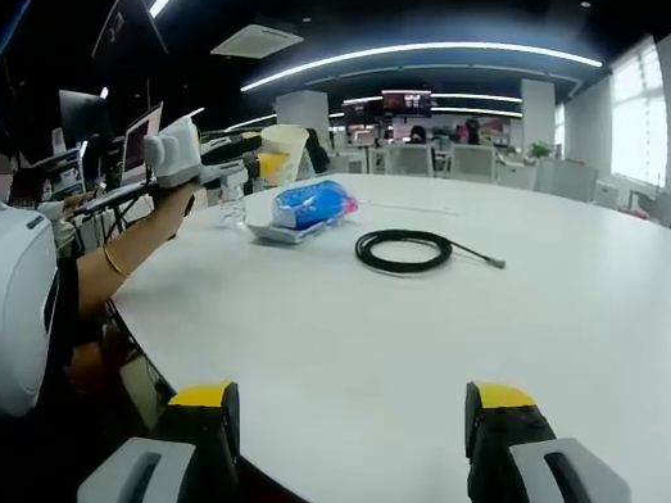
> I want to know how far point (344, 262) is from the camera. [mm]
approx. 363 mm
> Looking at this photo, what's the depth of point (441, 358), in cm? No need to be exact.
approx. 19 cm
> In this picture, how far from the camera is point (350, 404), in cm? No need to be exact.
approx. 16 cm
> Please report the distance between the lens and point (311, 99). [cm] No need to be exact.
approx. 498 cm
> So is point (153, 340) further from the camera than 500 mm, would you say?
no
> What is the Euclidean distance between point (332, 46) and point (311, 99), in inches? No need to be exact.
approx. 58 in
